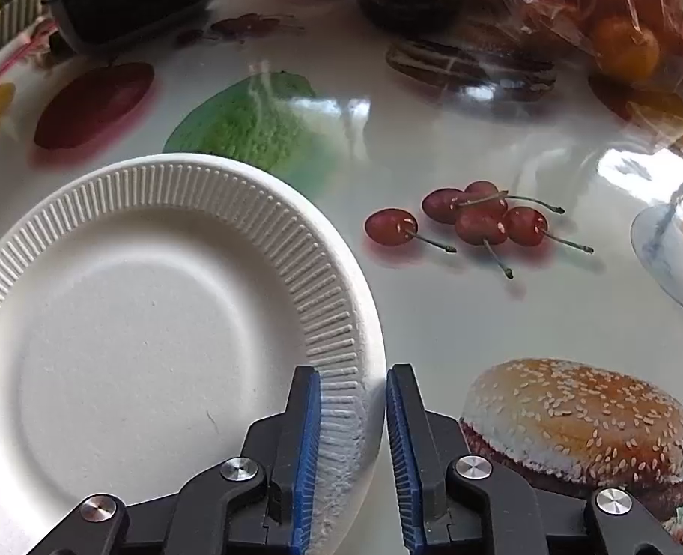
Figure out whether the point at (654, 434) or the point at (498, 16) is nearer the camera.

the point at (654, 434)

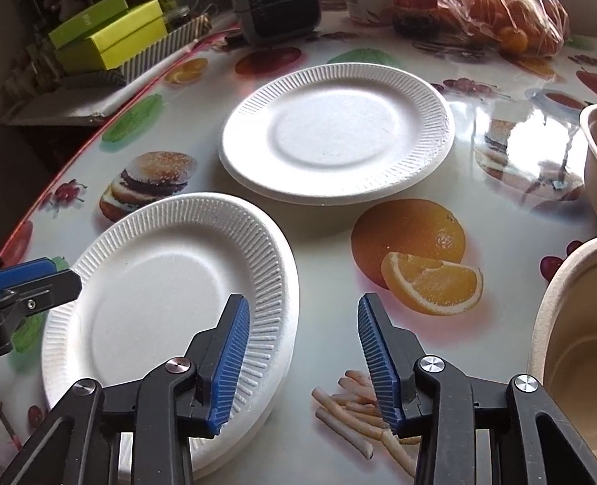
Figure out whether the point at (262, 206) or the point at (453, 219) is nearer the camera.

the point at (453, 219)

